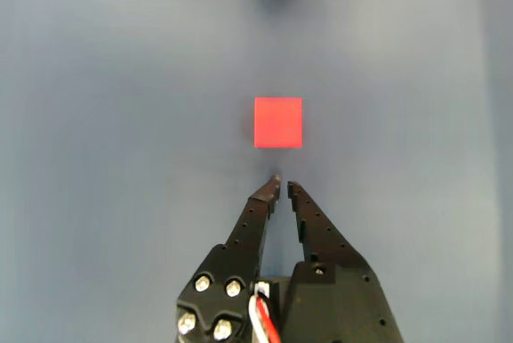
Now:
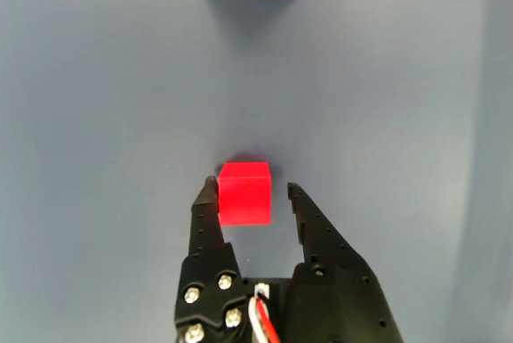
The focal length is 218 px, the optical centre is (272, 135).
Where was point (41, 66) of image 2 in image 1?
[103, 65]
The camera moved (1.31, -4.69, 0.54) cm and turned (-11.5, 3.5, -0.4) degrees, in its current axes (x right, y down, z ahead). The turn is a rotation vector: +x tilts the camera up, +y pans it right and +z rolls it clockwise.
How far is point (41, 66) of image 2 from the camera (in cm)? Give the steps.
In image 1: (103, 65)
Lens distortion: small
Corrected for the turn = (103, 65) rotated by (11.5, -3.5, 0.4) degrees = (63, 6)
Shift in y = 6 − 66 = -60 px
Pixels from centre = 6 − 135 = -129 px
Depth = (focal length × move down − pixels from centre × move ahead) / shift = (218 × (-4.69) − (-129) × 0.54) / (-60) = (-1022.42 − (-69.66)) / (-60) = -952.76 / (-60) = 15.9 cm
